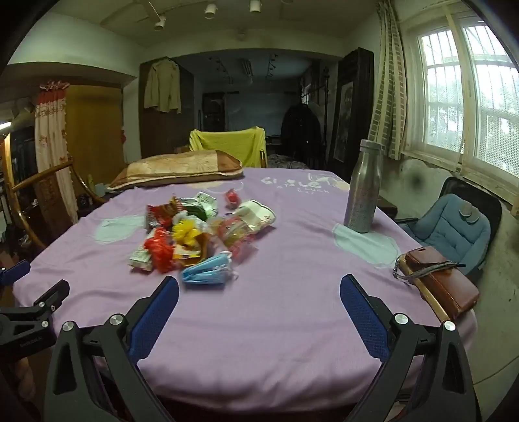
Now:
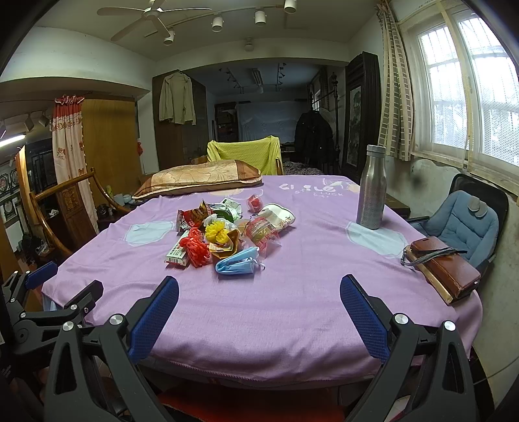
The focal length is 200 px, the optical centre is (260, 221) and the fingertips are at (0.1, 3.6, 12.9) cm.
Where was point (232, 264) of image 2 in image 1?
[199, 273]
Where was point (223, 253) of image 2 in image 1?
[190, 259]
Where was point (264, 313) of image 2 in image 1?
[233, 335]
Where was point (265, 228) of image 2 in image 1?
[240, 230]
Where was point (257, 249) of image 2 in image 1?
[229, 255]
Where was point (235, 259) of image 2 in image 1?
[202, 267]
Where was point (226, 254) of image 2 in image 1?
[193, 261]
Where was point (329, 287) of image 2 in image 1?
[312, 304]
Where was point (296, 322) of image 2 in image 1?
[271, 349]
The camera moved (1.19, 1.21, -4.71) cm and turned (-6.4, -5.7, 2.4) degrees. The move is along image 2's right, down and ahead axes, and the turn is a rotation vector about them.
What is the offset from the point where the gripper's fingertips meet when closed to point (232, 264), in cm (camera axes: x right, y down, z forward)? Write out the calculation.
In image 1: (199, 273)
Lens distortion: too large to triangulate
Estimated depth ≈ 32.5 cm
Right of the camera ≈ -4.7 cm
Down from the camera ≈ 7.2 cm
From the fingertips = (right, down, depth) − fingertips = (-4.7, 7.2, 32.5) − (0.1, 3.6, 12.9) = (-4.8, 3.6, 19.6) cm
Between the fingers? no
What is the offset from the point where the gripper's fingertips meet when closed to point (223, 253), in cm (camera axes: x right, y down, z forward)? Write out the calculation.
In image 1: (190, 259)
Lens distortion: too large to triangulate
Estimated depth ≈ 33.7 cm
Right of the camera = (x − centre x) × depth / focal length = (223 − 260) × 33.7 / 200 = -6.2 cm
Down from the camera = (y − centre y) × depth / focal length = (253 − 221) × 33.7 / 200 = 5.4 cm
From the fingertips = (right, down, depth) − fingertips = (-6.2, 5.4, 33.7) − (0.1, 3.6, 12.9) = (-6.3, 1.8, 20.8) cm
Between the fingers? no
